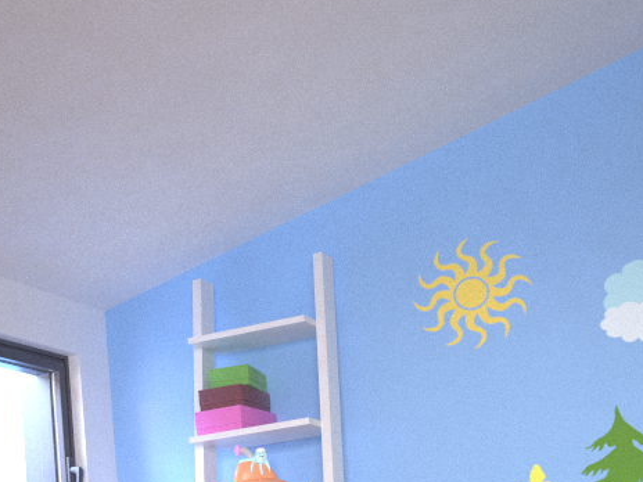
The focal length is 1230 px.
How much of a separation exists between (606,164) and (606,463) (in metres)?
0.75

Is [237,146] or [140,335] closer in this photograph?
[237,146]

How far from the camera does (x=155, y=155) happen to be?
2.85m

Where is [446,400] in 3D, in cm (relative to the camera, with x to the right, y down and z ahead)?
(32, 41, 314)

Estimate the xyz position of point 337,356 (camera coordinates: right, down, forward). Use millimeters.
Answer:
(42, 305, 3225)

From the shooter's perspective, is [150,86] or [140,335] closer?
[150,86]

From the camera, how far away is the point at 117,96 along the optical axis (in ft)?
8.43

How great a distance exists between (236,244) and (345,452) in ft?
2.21

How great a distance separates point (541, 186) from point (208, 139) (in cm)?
89

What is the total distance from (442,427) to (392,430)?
136mm

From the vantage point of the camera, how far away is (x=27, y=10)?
2.22 m

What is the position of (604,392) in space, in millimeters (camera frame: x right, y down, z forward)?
(696, 371, 2994)

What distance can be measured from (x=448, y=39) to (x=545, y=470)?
1065 mm

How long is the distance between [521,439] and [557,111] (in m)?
0.85

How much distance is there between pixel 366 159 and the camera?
324 centimetres

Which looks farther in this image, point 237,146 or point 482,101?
point 482,101

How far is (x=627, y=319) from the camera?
3017mm

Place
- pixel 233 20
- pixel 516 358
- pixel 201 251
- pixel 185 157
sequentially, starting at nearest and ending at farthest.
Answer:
pixel 233 20, pixel 185 157, pixel 516 358, pixel 201 251

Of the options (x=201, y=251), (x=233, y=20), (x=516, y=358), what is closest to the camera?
(x=233, y=20)

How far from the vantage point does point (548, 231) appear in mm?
3147

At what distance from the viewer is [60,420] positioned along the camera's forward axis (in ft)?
10.9

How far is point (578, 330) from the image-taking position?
3.05 meters

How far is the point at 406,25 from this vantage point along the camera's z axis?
2694mm
